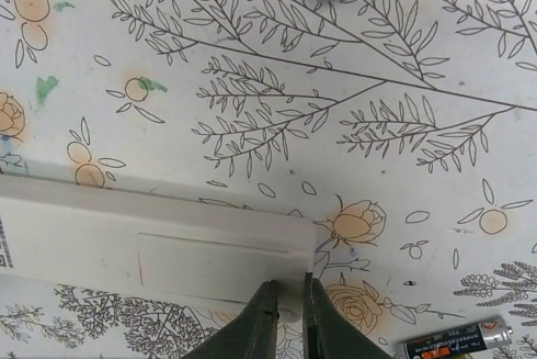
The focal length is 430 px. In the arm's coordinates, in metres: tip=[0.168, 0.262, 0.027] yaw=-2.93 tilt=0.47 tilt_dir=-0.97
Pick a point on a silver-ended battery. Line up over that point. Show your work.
Silver-ended battery: pixel (488, 334)
Spot straight below the gripper: (289, 288)
Offset right in the image ≈ 0.072 m
Offset up in the image ≈ -0.020 m
Image right, in the arm's axes = (cos(yaw), sin(yaw)) = (cos(-2.93), sin(-2.93)) = (-0.978, -0.210)
Image up, in the arm's axes = (-sin(yaw), cos(yaw)) = (0.210, -0.978)
Move = offset right × image right + offset up × image up = 0.072 × (-0.978, -0.210) + (-0.020) × (0.210, -0.978) = (-0.075, 0.004) m
Target = tip + move = (0.168, 0.262) + (-0.075, 0.004) = (0.093, 0.266) m
Distance to move = √((-0.075)² + 0.004²) = 0.075 m
Lined up before the move (within 0.02 m)? 0.075 ≥ 0.02, so no
